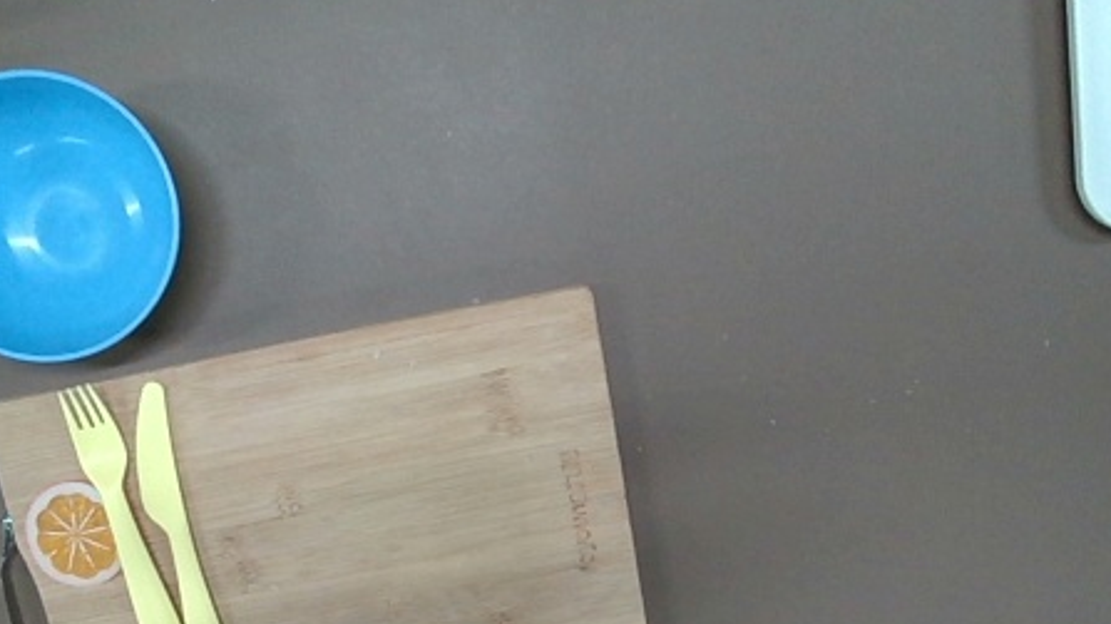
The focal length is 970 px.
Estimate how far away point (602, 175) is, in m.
0.502
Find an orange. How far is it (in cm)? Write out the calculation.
Position in the image: (65, 523)
Edges: (55, 485), (82, 585)
Apparent size = sqrt((82 - 55)^2 + (585 - 485)^2) = 104 px
Physical size: about 5.7 cm
Distance = focal length * physical size / apparent size = 970 * 5.7 / 104 = 53.2 cm
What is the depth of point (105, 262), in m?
0.494
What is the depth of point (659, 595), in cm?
54.2
